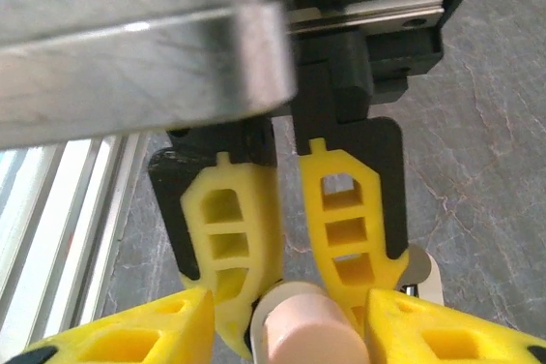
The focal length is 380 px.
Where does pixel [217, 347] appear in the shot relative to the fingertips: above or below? below
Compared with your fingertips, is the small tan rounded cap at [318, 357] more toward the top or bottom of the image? bottom
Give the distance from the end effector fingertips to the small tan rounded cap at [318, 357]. 1.9 centimeters
